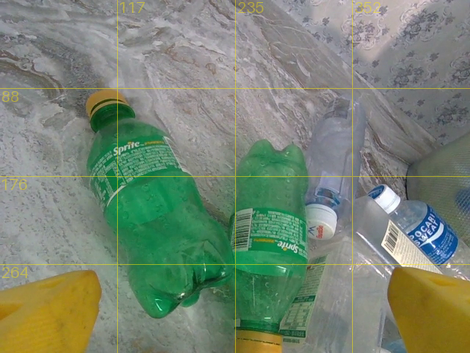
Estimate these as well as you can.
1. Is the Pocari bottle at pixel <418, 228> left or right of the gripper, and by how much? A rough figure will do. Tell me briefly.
Probably 175 mm right.
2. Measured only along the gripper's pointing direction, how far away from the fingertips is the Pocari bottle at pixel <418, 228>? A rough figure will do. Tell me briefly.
About 166 mm, forward only.
